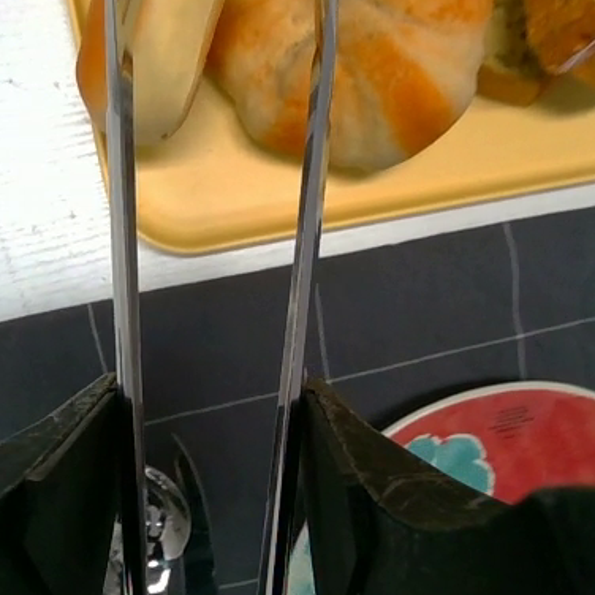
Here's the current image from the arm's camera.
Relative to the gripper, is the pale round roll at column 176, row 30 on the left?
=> Yes
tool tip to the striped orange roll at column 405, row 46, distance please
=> 14.1 centimetres
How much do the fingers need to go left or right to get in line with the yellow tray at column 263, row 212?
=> 1.7 centimetres right
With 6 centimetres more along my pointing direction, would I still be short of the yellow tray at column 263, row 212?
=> Yes
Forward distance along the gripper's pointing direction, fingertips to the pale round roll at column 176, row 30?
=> 10.9 centimetres
